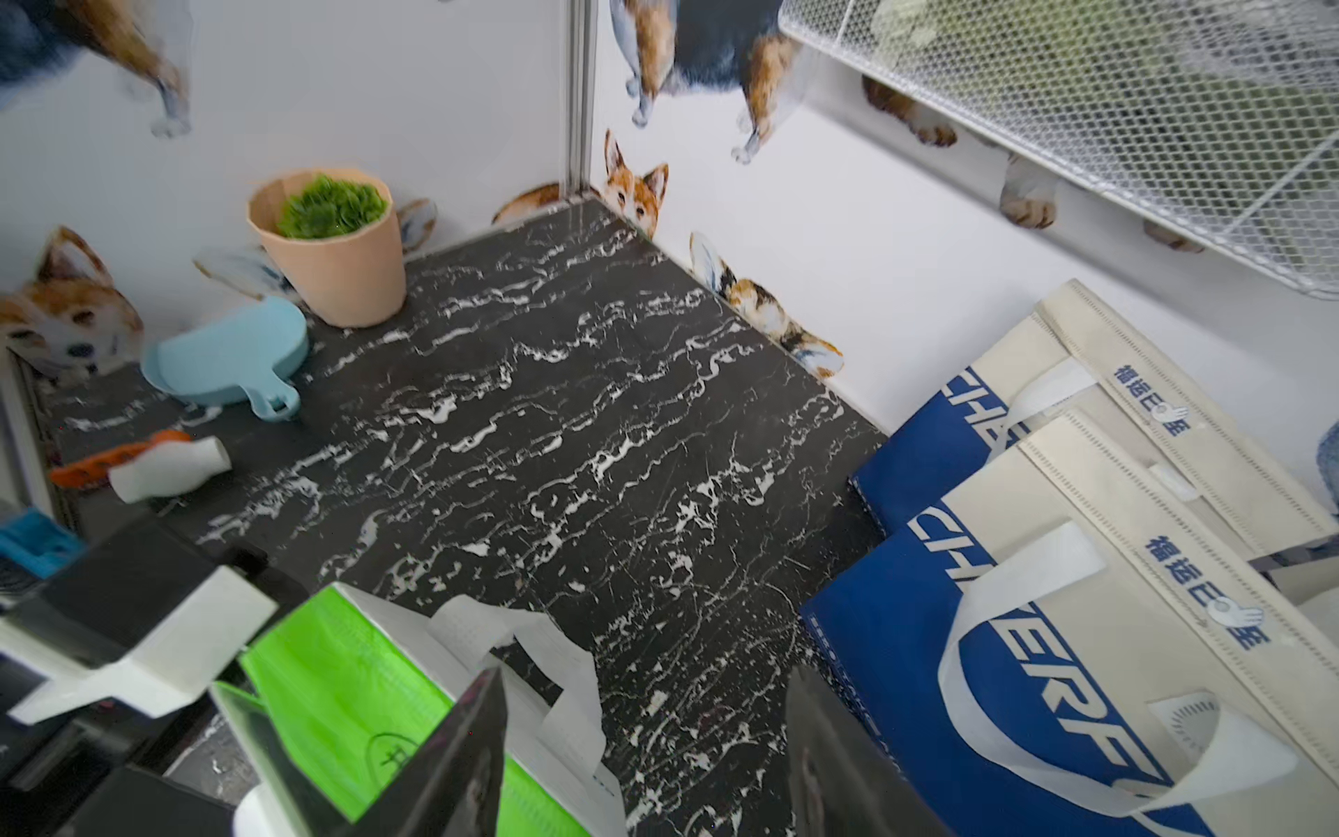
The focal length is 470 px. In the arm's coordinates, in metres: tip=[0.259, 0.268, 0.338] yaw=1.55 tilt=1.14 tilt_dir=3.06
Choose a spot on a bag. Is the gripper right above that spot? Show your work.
Bag: pixel (1099, 687)
Where the gripper would land: (591, 788)
Error right in the image: about 0.265 m
Error up in the image: about 0.039 m
Image right, in the arm's axes = (cos(yaw), sin(yaw)) = (cos(1.55), sin(1.55)) = (0.021, 1.000)
Image up, in the arm's axes = (-sin(yaw), cos(yaw)) = (-1.000, 0.021)
Move = error right * image right + error up * image up = 0.265 * (0.021, 1.000) + 0.039 * (-1.000, 0.021) = (-0.033, 0.266) m
Goal = tip + move = (0.259, 0.268) + (-0.033, 0.266) = (0.226, 0.534) m
Distance to move = sqrt((-0.033)^2 + 0.266^2) = 0.268 m
Lined up (within 0.02 m)? 0.268 >= 0.02, so no
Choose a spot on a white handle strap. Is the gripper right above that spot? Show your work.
White handle strap: pixel (997, 591)
Where the gripper would land: (591, 788)
Error right in the image: about 0.220 m
Error up in the image: about 0.082 m
Image right, in the arm's axes = (cos(yaw), sin(yaw)) = (cos(1.55), sin(1.55)) = (0.021, 1.000)
Image up, in the arm's axes = (-sin(yaw), cos(yaw)) = (-1.000, 0.021)
Move = error right * image right + error up * image up = 0.220 * (0.021, 1.000) + 0.082 * (-1.000, 0.021) = (-0.077, 0.222) m
Goal = tip + move = (0.259, 0.268) + (-0.077, 0.222) = (0.182, 0.490) m
Distance to move = sqrt((-0.077)^2 + 0.222^2) = 0.235 m
Lined up (within 0.02 m)? 0.235 >= 0.02, so no
